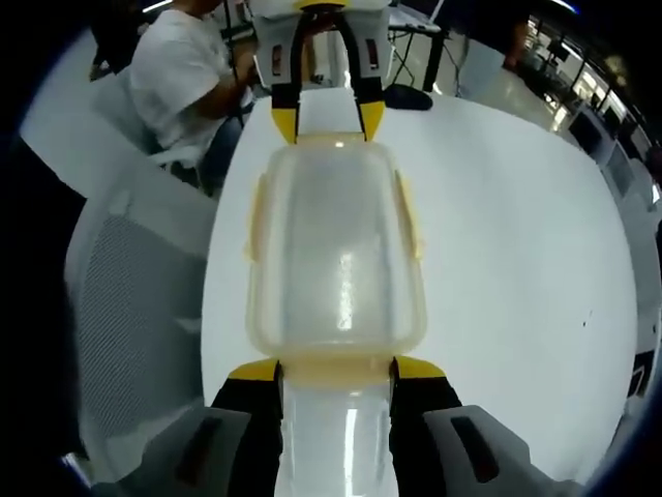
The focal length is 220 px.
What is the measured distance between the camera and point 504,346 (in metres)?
0.185

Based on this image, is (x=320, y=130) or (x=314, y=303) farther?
(x=320, y=130)

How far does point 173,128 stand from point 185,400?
0.658 meters

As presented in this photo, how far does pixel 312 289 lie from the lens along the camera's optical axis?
0.597ft

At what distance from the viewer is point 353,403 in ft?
0.606

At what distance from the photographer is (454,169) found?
0.266m

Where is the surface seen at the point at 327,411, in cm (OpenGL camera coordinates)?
(-0.7, -16.3, -18.3)

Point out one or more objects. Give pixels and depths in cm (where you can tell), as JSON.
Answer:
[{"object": "white shirt", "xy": [176, 78]}, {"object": "container", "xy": [336, 249], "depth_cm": 19.0}]

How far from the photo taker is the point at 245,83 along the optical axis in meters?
0.508

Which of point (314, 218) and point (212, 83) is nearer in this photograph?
point (314, 218)

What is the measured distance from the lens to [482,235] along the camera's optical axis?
0.231m

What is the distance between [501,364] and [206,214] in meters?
0.425

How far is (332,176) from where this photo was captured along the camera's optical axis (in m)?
0.211

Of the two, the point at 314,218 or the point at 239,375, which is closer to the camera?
the point at 239,375

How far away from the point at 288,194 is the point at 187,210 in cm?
14.7

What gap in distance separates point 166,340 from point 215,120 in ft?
1.968

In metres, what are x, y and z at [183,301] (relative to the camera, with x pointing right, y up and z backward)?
(-0.186, -0.060, -0.221)

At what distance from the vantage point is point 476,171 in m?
0.264
